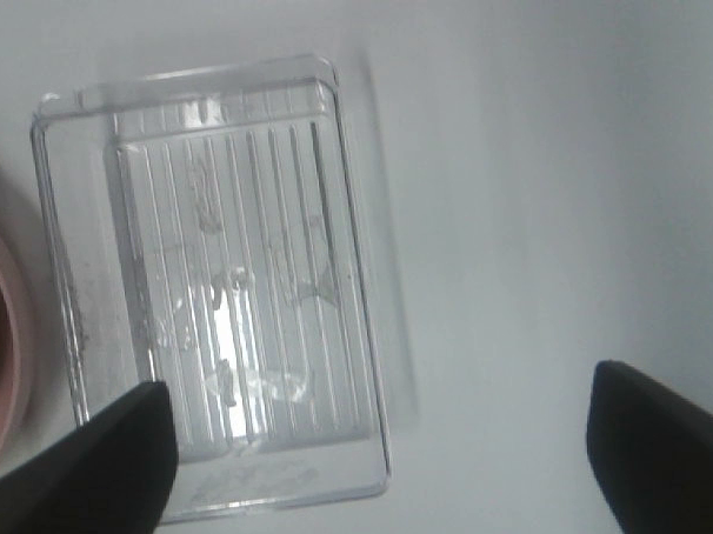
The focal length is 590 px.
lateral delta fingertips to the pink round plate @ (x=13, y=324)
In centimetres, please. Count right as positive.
-16.4
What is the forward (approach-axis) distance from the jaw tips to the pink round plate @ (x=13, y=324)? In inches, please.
6.0
